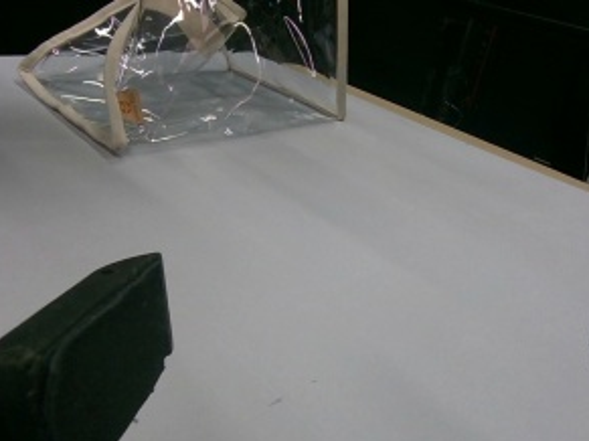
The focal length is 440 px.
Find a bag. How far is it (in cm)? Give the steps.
Position in the image: (166, 69)
Edges: (21, 75), (345, 75)
Size in pixels = 345 − 21 = 324 px
True size ≈ 30.8 cm
Distance = focal length × true size ÷ size in pixels = 440 × 30.8 ÷ 324 = 41.8 cm
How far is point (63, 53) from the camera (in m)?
0.44
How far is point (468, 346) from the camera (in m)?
0.22
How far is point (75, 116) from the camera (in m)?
0.35
